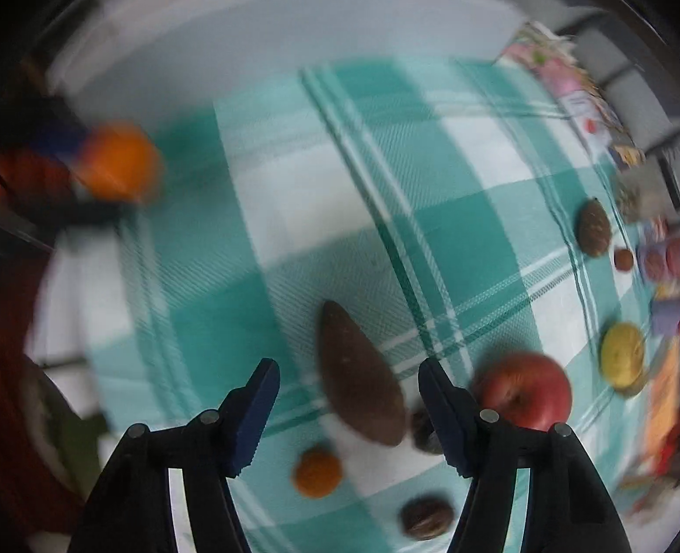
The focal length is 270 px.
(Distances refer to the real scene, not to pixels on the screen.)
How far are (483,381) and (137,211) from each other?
0.301m

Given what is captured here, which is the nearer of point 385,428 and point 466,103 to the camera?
point 385,428

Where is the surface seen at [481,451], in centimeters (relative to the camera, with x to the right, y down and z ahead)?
(4.0, 4.9, 5.7)

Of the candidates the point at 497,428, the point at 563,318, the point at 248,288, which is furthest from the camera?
the point at 563,318

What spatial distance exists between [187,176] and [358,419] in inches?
8.48

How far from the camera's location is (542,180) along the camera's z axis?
0.710 ft

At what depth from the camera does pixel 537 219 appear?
0.205 m

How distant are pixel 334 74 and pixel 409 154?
4.60 inches

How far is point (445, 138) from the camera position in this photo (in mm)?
209

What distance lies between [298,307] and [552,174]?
0.307 meters

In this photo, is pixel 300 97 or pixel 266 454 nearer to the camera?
pixel 266 454

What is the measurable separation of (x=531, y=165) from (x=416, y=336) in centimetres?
22.9

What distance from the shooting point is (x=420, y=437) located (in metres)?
0.162

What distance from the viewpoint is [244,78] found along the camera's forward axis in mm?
178

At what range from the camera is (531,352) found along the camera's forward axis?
18.2 cm

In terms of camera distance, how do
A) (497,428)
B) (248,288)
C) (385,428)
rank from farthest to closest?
1. (248,288)
2. (385,428)
3. (497,428)

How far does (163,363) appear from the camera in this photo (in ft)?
0.501

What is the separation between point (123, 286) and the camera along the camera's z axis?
159 millimetres

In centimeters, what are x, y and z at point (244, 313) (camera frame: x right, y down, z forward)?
(-6.2, 2.3, 16.6)

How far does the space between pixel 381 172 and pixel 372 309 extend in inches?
4.08

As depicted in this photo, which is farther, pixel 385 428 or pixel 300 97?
pixel 300 97

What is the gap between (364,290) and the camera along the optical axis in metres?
0.176

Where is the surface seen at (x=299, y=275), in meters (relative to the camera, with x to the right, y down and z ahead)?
(-0.026, -0.001, 0.174)
